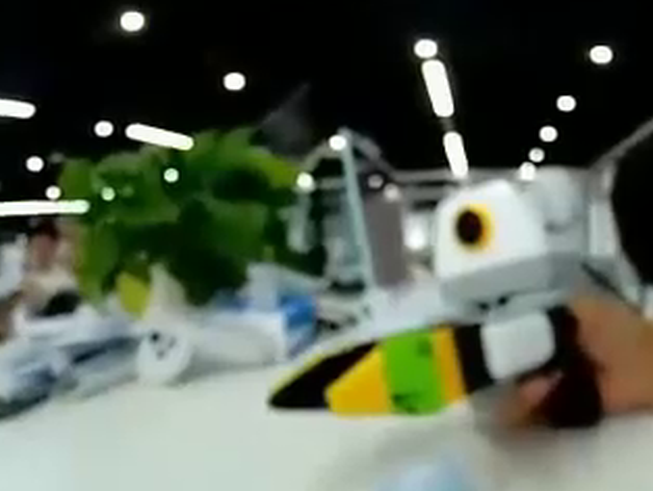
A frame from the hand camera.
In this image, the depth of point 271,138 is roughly 197.0 cm.
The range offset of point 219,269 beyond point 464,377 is 31.2 cm.
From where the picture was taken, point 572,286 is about 21.5 cm away.
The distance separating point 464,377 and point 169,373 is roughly 31.1 cm.
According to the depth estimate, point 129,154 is 48.9 cm from the camera.
